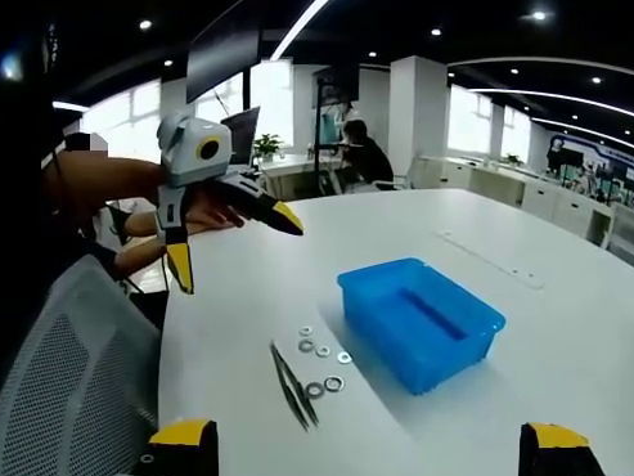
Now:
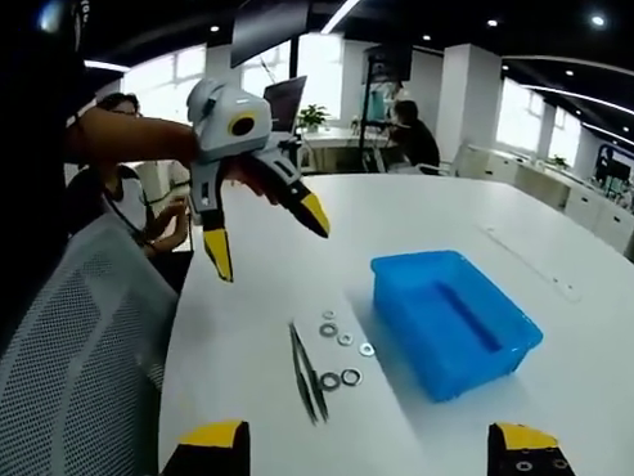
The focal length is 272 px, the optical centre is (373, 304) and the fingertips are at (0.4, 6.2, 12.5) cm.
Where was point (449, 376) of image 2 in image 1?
[423, 369]
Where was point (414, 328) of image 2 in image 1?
[386, 332]
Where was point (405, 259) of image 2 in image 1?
[369, 271]
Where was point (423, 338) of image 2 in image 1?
[394, 338]
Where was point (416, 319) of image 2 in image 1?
[386, 324]
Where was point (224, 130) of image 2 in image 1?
[193, 154]
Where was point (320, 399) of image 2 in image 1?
[309, 407]
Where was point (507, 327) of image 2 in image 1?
[471, 318]
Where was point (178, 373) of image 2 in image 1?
[170, 403]
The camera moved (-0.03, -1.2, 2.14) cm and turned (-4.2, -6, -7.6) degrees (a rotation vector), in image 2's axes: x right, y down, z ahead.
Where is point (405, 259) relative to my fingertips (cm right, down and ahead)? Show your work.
Match in image 1: (369, 271)
Lens distortion: small
With the camera's turn undone = (369, 271) rotated by (4.2, 6, 7.6) degrees = (403, 252)
Parallax in y = 252 − 259 = -7 px, too small to triangulate
Depth ≈ 31.4 cm
Right of the camera = (x − centre x) × depth / focal length = (405 − 373) × 31.4 / 272 = 3.7 cm
Down from the camera = (y − centre y) × depth / focal length = (259 − 304) × 31.4 / 272 = -5.2 cm
Offset = (right, down, depth) − fingertips = (3.7, -5.2, 31.4) − (0.4, 6.2, 12.5) = (3.3, -11.4, 18.9) cm
Would the fingertips close on that exact spot? no
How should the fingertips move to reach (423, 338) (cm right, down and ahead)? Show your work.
Match in image 1: (394, 338)
Lens distortion: too large to triangulate
Depth ≈ 22.0 cm
Right of the camera ≈ 4.2 cm
Down from the camera ≈ 2.8 cm
Offset = (right, down, depth) − fingertips = (4.2, 2.8, 22.0) − (0.4, 6.2, 12.5) = (3.8, -3.4, 9.5) cm
Would the fingertips close on that exact spot? no
